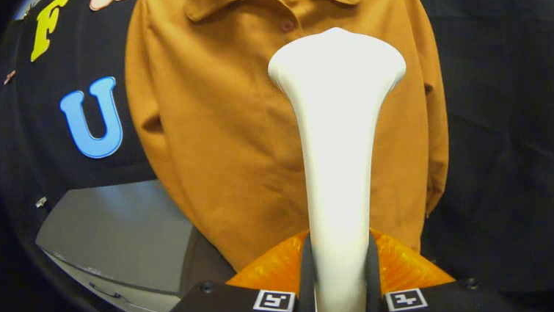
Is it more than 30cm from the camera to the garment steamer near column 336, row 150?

Nope.

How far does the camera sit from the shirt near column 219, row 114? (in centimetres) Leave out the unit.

27.9

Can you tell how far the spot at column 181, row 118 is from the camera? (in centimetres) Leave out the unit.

27.7

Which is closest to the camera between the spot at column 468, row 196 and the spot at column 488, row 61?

spot at column 488, row 61

